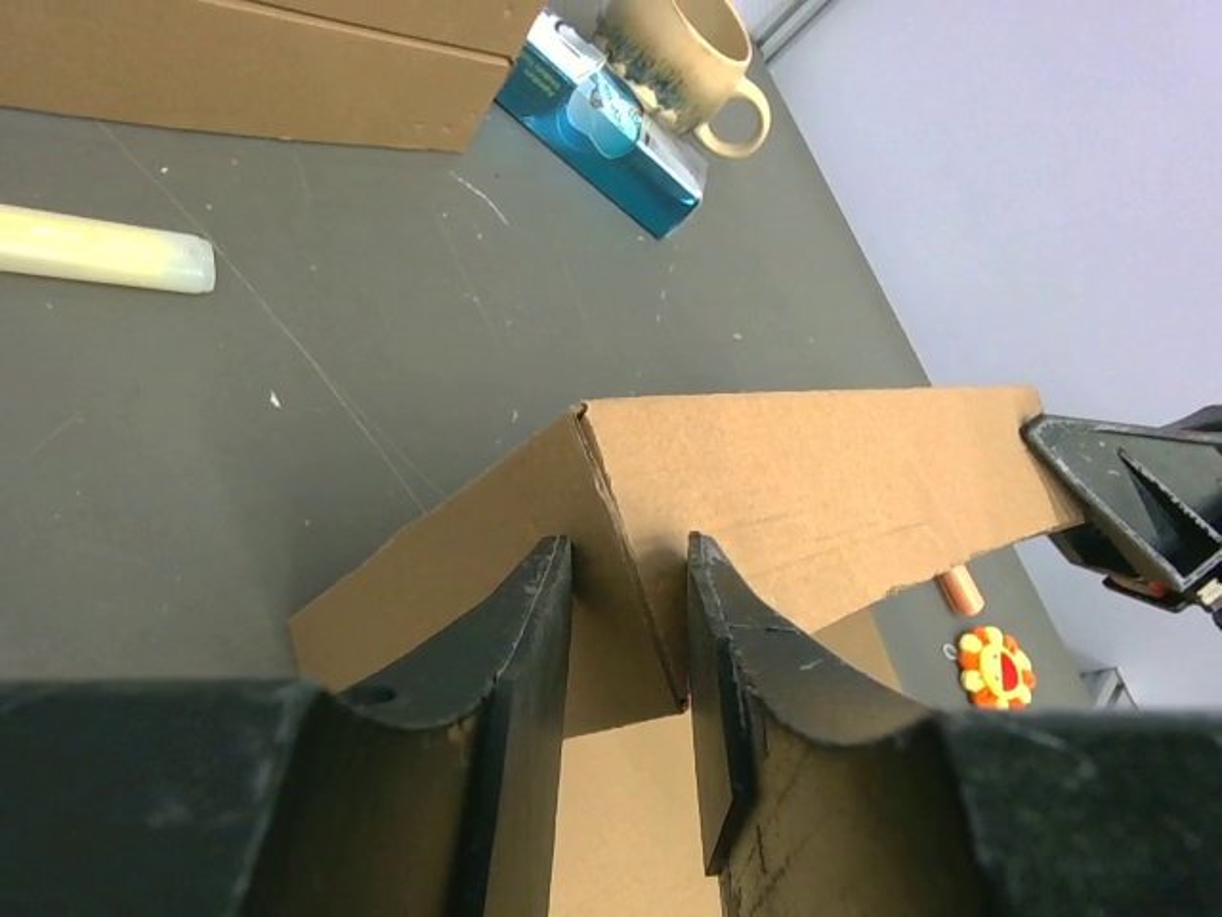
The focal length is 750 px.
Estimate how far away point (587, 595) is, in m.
0.147
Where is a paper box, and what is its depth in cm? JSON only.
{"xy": [842, 497], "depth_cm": 19.3}
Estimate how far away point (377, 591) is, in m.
0.207
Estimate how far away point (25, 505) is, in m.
0.231
